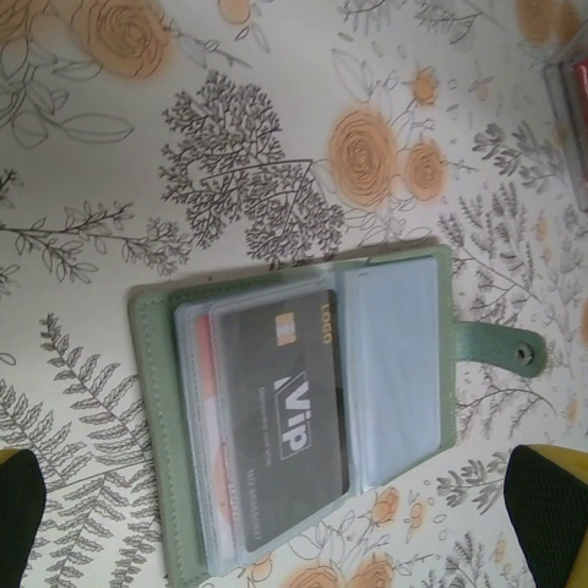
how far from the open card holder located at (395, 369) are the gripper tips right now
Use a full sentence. Distance from the claw tips to the open card holder located at (395, 369) is estimated at 5.1 inches.
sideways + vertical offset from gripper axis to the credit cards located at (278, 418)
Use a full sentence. In the gripper's frame, pointing the fingers straight at the credit cards located at (278, 418) calls for a shift of 0.1 inches right and 1.7 inches down.
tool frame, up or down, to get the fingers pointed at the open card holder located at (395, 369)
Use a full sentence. In the gripper's own frame, pointing straight at the open card holder located at (395, 369) requires the gripper to move down.
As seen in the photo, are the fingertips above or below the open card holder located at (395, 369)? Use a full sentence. The fingertips appear below the open card holder located at (395, 369) in the photo.
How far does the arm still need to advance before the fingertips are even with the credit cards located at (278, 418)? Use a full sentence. The approach-axis offset between the TCP and the credit cards located at (278, 418) is 2.5 inches.
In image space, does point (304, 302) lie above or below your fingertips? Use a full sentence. In the frame, point (304, 302) is above the fingertips.
